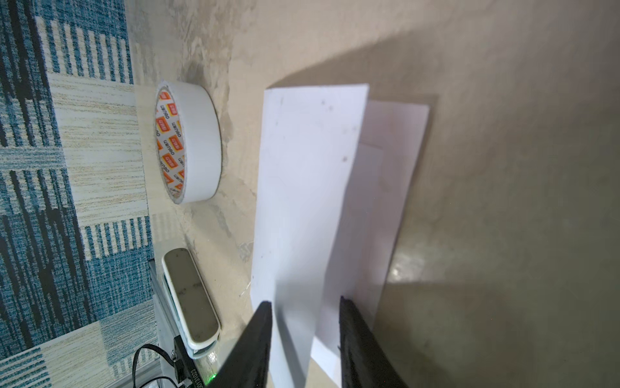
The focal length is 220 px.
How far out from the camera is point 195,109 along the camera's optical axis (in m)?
0.153

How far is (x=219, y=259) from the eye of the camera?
0.648ft

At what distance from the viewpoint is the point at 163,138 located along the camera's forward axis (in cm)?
20.5

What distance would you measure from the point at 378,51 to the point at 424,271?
6.9 cm

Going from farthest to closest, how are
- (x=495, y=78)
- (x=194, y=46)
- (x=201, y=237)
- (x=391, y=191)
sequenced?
(x=201, y=237)
(x=194, y=46)
(x=391, y=191)
(x=495, y=78)

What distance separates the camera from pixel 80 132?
0.383 metres

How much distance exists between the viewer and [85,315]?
18.07 inches

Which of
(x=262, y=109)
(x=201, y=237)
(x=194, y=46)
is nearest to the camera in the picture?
(x=262, y=109)

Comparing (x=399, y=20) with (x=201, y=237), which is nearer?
(x=399, y=20)

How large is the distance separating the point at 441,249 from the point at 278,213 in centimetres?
6.8

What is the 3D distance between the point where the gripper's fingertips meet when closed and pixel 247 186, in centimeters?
8.3

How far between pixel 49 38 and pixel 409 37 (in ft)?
1.741

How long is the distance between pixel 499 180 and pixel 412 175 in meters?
0.021

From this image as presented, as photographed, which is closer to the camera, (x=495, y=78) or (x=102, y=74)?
(x=495, y=78)

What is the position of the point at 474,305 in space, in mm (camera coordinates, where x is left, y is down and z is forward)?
(-49, 31, 63)

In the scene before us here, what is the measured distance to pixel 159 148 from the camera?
20.3 centimetres

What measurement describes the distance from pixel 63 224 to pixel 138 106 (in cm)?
25.4

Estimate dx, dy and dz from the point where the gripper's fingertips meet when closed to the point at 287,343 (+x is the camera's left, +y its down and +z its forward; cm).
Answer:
(0.8, 1.3, 0.3)

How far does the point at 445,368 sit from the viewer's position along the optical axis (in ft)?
0.234

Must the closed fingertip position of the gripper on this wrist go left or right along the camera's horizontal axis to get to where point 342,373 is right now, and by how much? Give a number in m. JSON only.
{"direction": "right", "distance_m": 0.017}

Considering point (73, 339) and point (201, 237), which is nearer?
point (201, 237)

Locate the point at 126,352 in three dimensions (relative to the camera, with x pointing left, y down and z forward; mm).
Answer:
(444, 372, 537)

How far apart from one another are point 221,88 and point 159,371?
0.770 metres

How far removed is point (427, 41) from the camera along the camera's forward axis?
0.062 m

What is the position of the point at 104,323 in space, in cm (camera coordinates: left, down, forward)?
(45.3, 27.6, 48.8)

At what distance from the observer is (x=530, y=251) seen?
0.175ft

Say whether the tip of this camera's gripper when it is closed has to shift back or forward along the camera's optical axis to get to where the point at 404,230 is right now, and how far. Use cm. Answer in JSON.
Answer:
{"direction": "back", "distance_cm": 2.0}
